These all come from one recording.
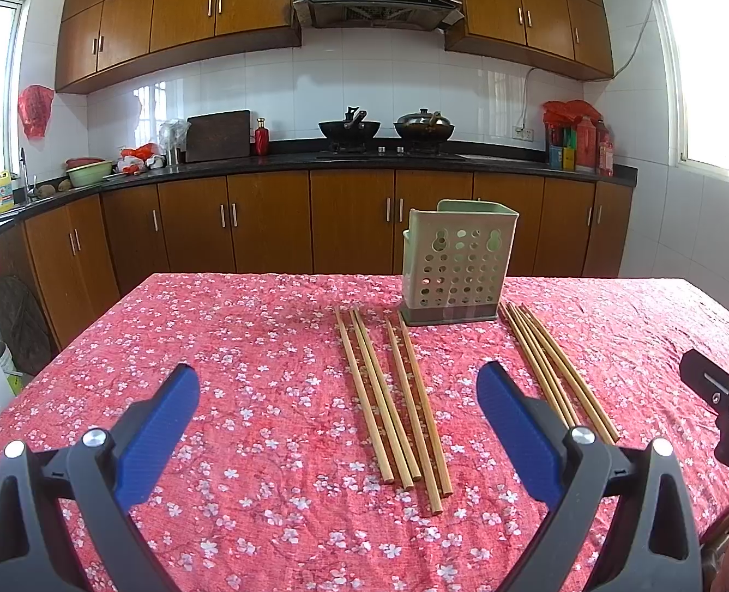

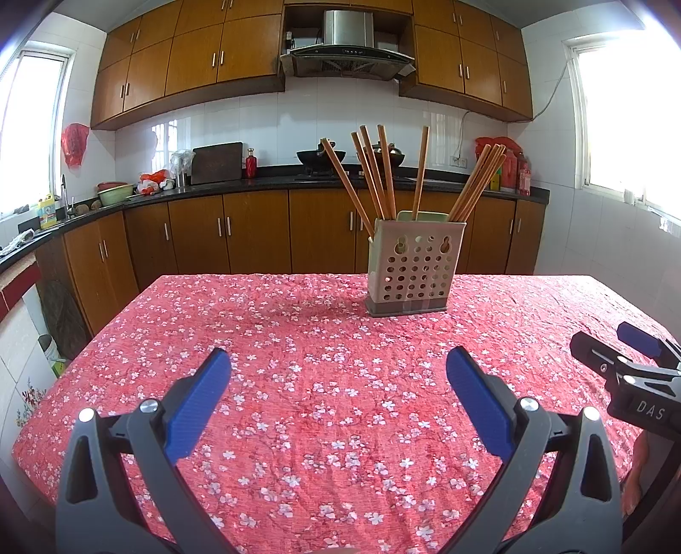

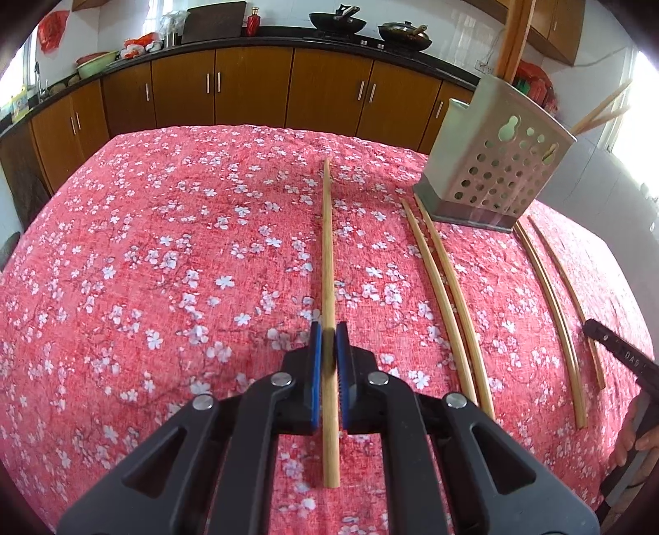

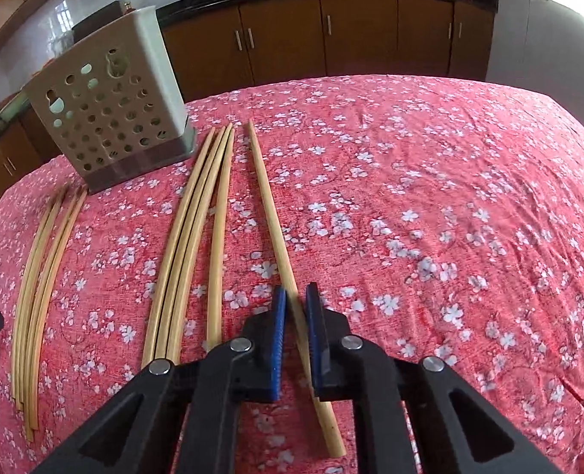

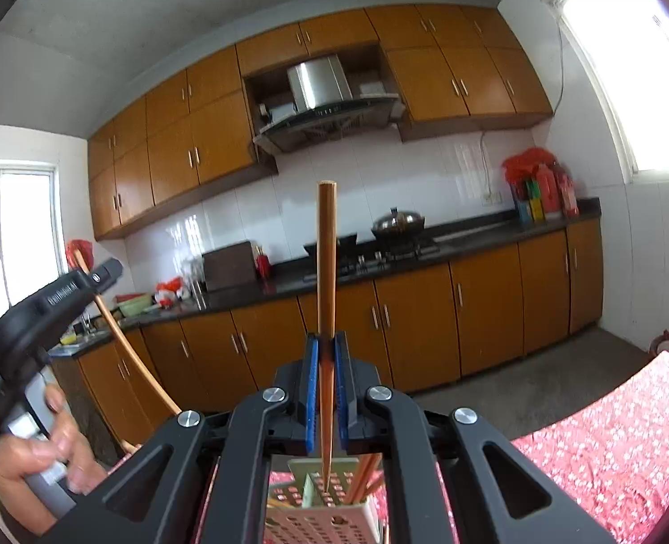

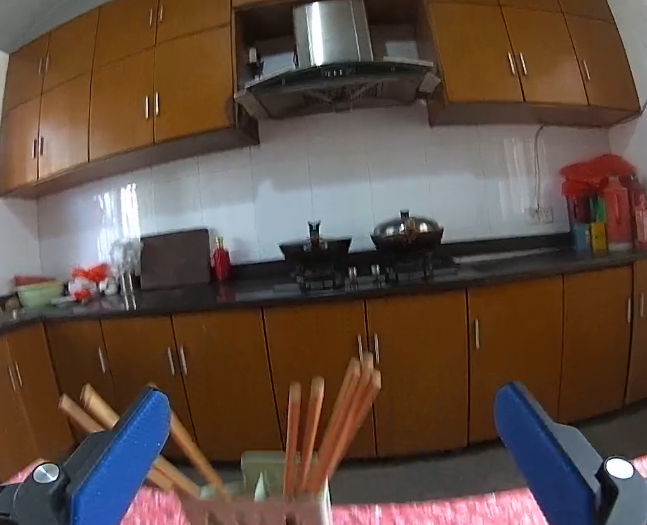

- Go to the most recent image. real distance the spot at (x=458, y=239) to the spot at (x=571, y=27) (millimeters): 1317
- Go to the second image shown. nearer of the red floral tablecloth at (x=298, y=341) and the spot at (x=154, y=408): spot at (x=154, y=408)
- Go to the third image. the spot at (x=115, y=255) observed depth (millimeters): 134
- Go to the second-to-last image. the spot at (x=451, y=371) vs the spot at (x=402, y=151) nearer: spot at (x=451, y=371)
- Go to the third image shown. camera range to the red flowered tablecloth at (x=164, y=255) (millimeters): 143
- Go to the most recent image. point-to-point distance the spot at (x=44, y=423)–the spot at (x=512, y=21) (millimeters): 2939
